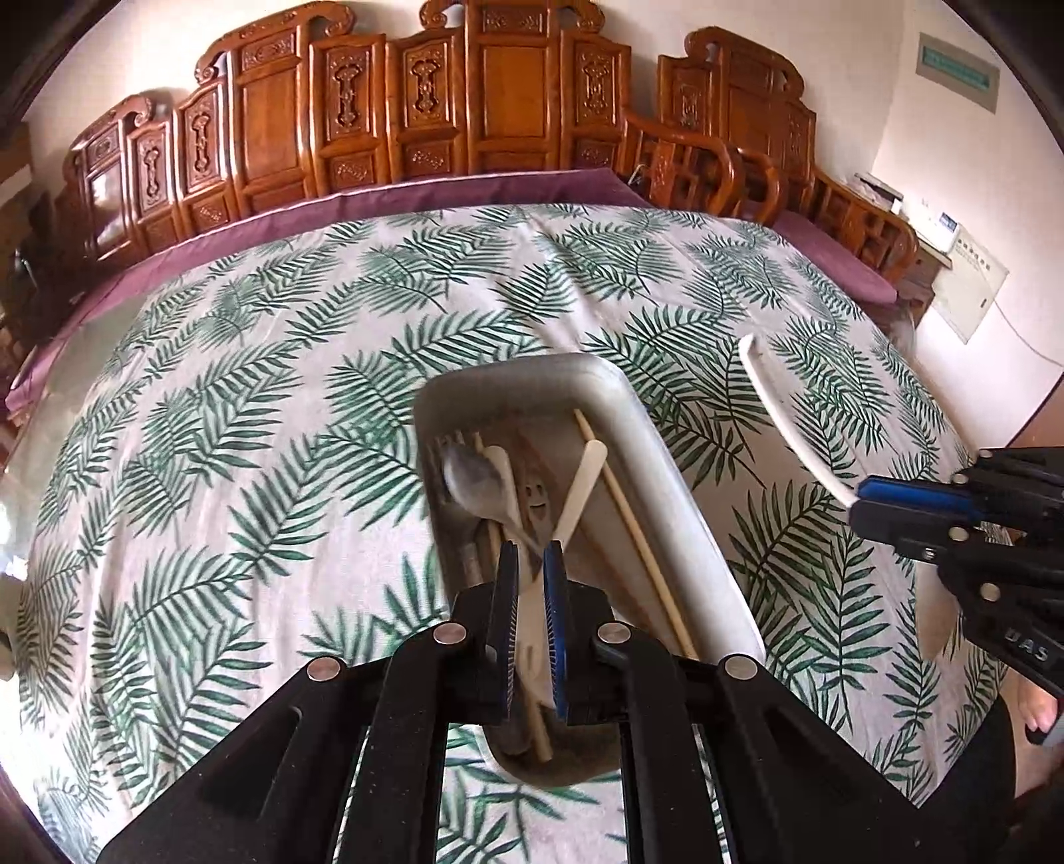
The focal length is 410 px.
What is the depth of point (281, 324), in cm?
33.2
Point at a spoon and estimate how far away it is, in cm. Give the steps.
Pixel: (474, 484)
Edges: (465, 511), (505, 488)
Span in pixels = sqrt((505 - 465)^2 + (511 - 488)^2) = 46 px
Actual span: about 2.5 cm
Distance from the camera = focal length * actual span / span in pixels = 410 * 2.5 / 46 = 22.3 cm
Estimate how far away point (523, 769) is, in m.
0.147
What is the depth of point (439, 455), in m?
0.215
